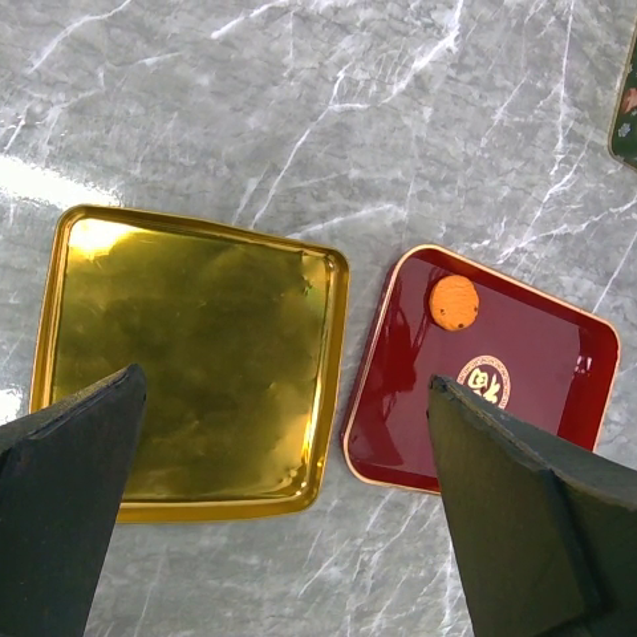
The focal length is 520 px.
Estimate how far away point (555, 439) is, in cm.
9.6
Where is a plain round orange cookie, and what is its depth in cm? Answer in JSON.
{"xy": [453, 295], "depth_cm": 37.8}
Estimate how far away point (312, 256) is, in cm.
33.9
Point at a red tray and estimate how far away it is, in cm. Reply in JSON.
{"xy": [543, 354], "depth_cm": 42.6}
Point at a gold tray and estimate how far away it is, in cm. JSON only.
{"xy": [228, 312], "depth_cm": 32.2}
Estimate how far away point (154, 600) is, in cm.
31.9
